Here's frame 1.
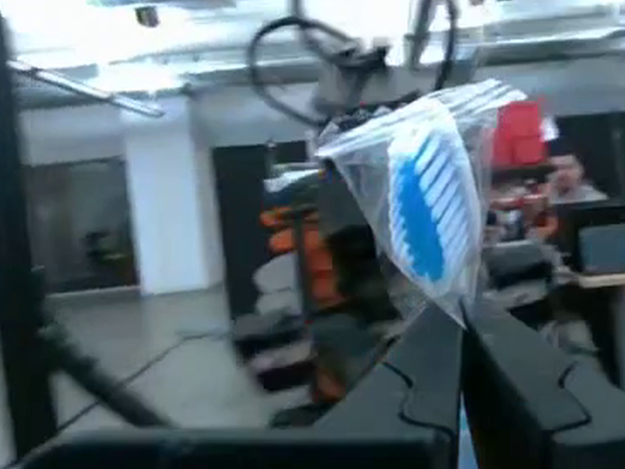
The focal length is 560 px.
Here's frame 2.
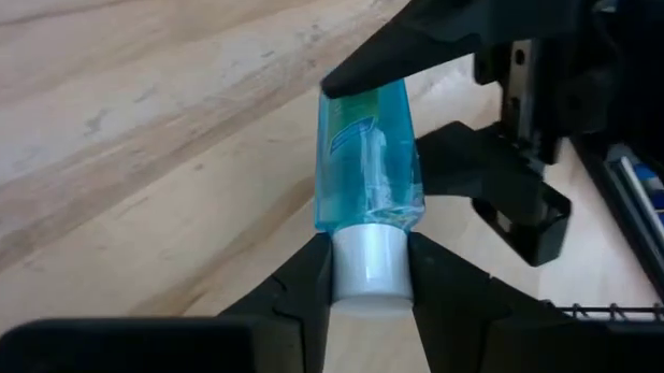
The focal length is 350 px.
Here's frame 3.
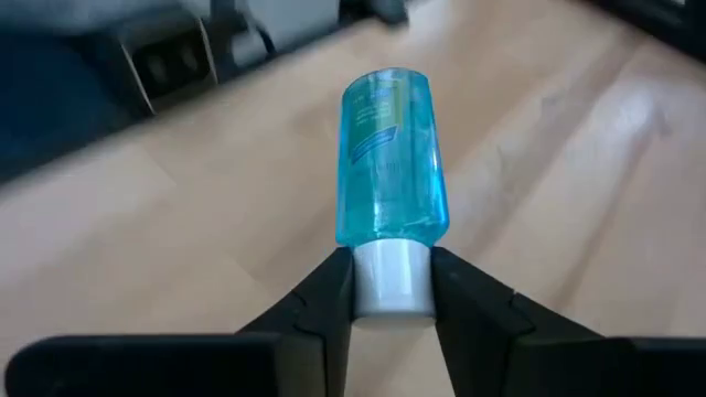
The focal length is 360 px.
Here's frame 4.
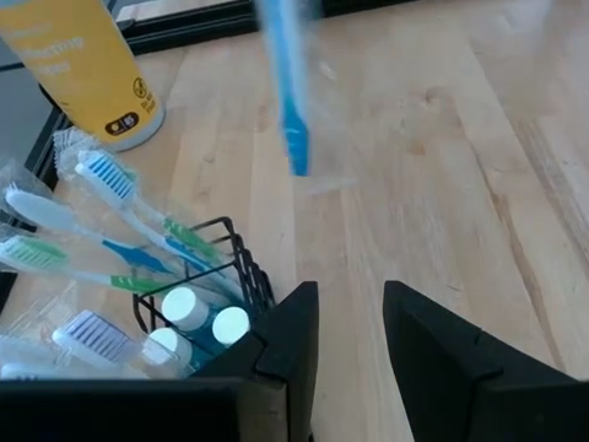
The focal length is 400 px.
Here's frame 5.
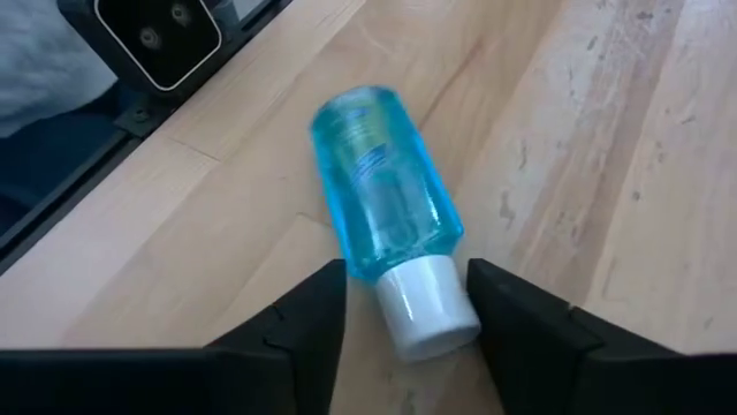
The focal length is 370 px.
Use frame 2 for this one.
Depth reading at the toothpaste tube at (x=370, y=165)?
Its depth is about 0.11 m.
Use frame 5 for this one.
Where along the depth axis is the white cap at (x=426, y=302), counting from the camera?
Depth: 0.09 m.
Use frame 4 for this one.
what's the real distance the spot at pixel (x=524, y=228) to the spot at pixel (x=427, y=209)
It's about 0.08 m.
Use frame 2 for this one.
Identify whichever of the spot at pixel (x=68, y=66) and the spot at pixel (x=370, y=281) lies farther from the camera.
The farther one is the spot at pixel (x=68, y=66).
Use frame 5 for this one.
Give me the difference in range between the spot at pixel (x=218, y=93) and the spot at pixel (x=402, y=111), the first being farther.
My estimate is 0.05 m.
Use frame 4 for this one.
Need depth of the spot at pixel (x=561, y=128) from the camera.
Depth: 0.39 m.
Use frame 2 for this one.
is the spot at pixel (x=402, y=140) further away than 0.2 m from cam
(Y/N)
N
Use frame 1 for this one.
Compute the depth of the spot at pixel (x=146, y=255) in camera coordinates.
The spot at pixel (x=146, y=255) sits about 5.35 m away.
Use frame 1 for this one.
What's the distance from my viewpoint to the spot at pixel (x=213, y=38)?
I'd estimate 4.59 m.
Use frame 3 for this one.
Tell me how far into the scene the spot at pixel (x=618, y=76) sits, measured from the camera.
It's 0.33 m away.
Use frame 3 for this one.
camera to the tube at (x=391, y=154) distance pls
0.11 m.
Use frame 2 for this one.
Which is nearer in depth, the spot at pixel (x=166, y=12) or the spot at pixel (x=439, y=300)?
The spot at pixel (x=439, y=300), by the look of it.
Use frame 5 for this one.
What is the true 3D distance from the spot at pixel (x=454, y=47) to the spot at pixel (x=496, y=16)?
Around 0.03 m.
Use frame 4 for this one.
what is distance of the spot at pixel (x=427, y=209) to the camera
0.37 m, roughly.
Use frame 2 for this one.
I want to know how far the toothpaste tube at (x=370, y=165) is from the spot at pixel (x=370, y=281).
0.04 m
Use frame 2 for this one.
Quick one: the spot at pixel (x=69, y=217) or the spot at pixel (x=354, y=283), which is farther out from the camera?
That's the spot at pixel (x=69, y=217).
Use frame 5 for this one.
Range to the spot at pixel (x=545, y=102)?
Depth: 0.14 m.
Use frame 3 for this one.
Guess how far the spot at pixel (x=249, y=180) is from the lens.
Depth: 0.20 m.
